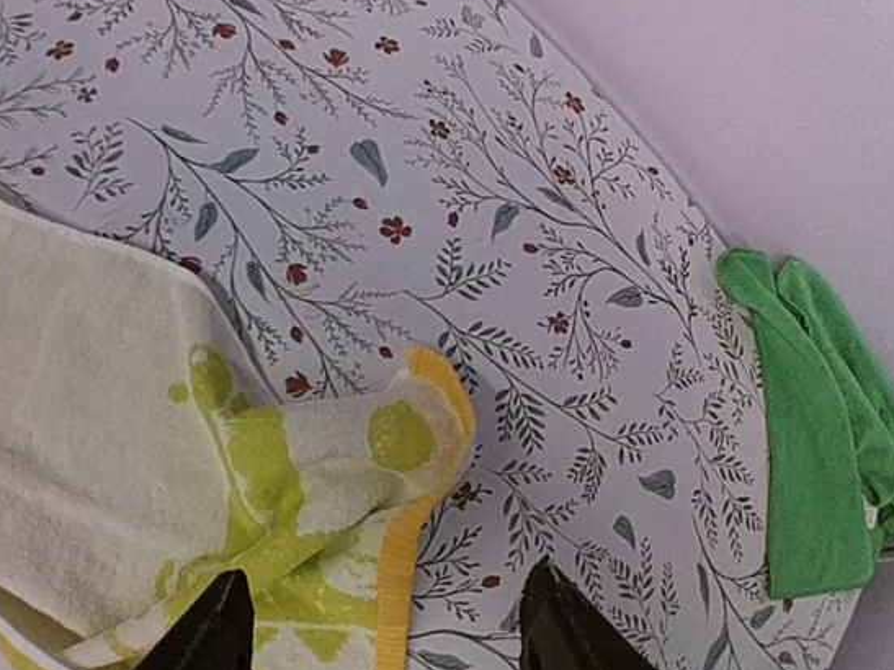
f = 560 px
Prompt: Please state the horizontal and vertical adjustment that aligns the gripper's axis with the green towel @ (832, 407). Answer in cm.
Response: right: 34.9 centimetres, down: 12.1 centimetres

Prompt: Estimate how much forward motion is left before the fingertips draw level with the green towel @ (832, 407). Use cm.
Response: 20.0 centimetres

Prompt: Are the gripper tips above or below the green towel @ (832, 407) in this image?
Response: below

